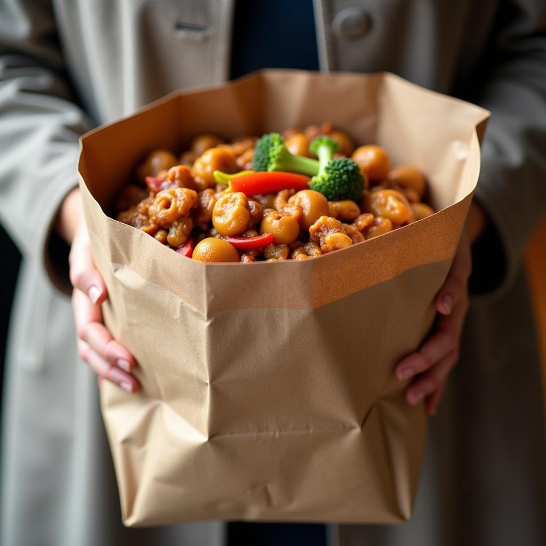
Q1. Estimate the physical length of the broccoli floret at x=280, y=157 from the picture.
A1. 4.5 cm

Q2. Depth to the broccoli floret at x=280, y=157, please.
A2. 58.4 cm

